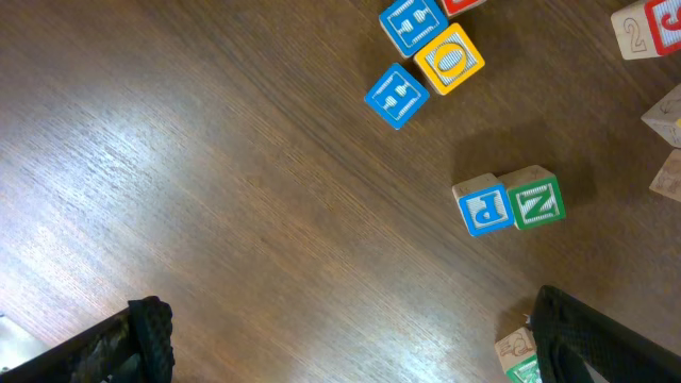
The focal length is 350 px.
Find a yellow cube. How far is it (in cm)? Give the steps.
Position in the image: (448, 59)
Opposite edges: (434, 39), (464, 80)
Size in pixels = sqrt((464 - 434)^2 + (80 - 39)^2) = 51 px
Actual size ≈ 3.0 cm
Distance = focal length * actual size / size in pixels = 350 * 3.0 / 51 = 20.6 cm
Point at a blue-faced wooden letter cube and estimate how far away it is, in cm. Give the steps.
Position in the image: (398, 95)
Opposite edges: (379, 114), (413, 78)
Size in pixels = sqrt((413 - 379)^2 + (114 - 78)^2) = 50 px
Actual size ≈ 3.0 cm
Distance = focal length * actual size / size in pixels = 350 * 3.0 / 50 = 21.0 cm
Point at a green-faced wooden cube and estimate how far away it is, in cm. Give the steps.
Position in the image: (530, 184)
Opposite edges: (524, 169), (543, 223)
Size in pixels = sqrt((543 - 524)^2 + (223 - 169)^2) = 57 px
Actual size ≈ 3.8 cm
Distance = focal length * actual size / size in pixels = 350 * 3.8 / 57 = 23.3 cm
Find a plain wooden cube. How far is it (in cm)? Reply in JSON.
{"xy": [663, 116], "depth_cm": 20.5}
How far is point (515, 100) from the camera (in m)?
0.232
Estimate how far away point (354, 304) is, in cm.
30.1
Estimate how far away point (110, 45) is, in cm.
26.9
